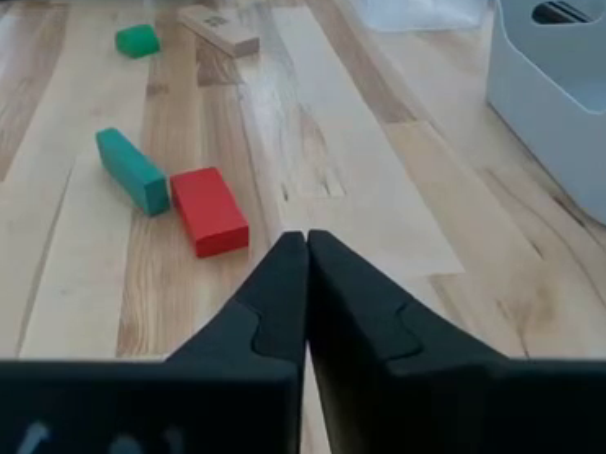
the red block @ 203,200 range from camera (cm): 30.5
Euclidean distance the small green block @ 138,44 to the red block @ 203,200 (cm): 25.7
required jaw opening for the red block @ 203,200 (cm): 3.1
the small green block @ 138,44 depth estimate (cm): 50.7
